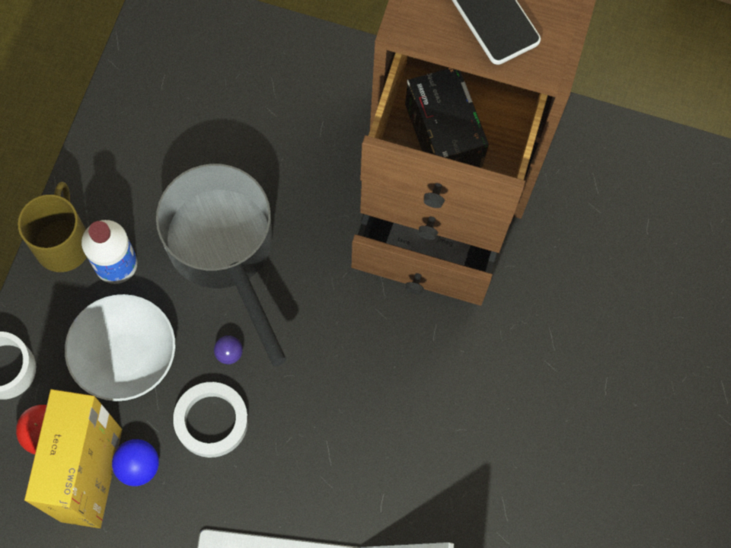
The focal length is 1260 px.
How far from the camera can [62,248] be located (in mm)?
1862

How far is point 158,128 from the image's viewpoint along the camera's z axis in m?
2.028

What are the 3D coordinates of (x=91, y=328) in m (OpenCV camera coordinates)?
(-0.412, 0.082, 1.902)

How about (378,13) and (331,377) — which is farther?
(378,13)

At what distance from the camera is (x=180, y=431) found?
1.852m

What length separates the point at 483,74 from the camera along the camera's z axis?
5.238 ft

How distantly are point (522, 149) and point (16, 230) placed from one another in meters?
1.516

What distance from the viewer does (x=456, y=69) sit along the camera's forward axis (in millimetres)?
1656

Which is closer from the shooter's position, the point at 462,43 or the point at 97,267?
the point at 462,43

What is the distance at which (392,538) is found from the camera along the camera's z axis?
1834 millimetres

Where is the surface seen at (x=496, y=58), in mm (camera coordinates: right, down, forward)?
(164, -269, 1583)

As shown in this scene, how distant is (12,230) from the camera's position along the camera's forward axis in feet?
9.330

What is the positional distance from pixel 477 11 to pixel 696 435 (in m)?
0.733

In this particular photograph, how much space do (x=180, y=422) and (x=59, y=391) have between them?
0.243 m

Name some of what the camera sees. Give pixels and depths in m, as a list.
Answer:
- bowl (119, 347): 1.910 m
- ball (135, 462): 1.794 m

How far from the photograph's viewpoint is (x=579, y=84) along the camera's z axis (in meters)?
2.988

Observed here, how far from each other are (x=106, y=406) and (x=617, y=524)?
774 mm

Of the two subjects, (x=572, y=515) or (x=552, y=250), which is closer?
(x=572, y=515)
